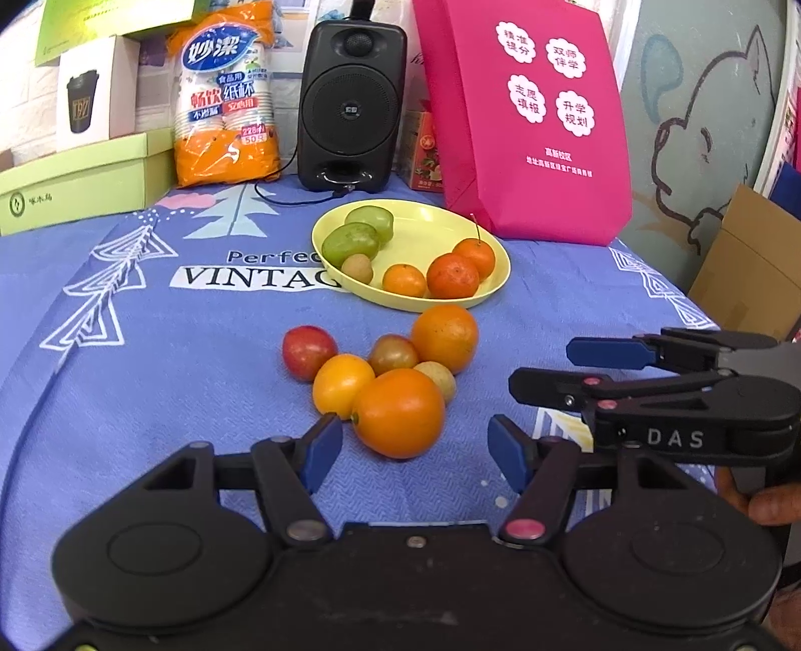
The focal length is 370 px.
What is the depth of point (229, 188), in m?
0.419
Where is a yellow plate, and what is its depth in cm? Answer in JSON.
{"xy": [426, 231], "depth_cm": 39.7}
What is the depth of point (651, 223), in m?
0.816
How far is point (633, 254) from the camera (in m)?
0.503
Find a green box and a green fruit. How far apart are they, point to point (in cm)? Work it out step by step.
Green box: pixel (120, 175), depth ~ 30.7 cm
Green fruit: pixel (349, 240), depth ~ 29.4 cm
Difference across the image ~ 31.1 cm
Depth difference = 30.7 - 29.4 = 1.3 cm
Total distance = sqrt(difference across the image**2 + depth difference**2) = sqrt(31.1**2 + 1.3**2) = 31.1 cm
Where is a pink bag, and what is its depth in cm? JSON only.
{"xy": [526, 109], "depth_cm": 40.4}
